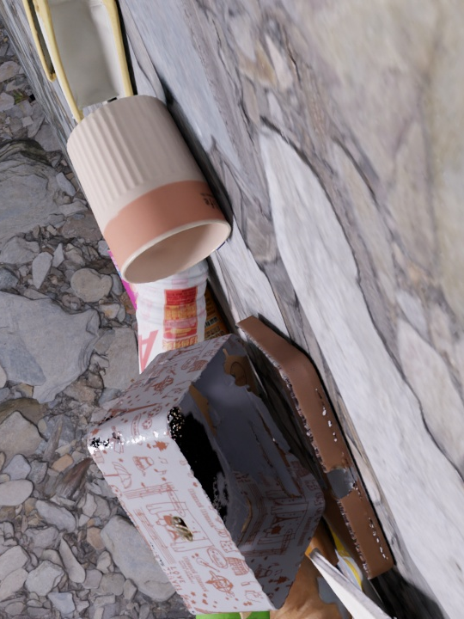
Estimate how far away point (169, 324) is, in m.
0.72
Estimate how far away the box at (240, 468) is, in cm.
57.6
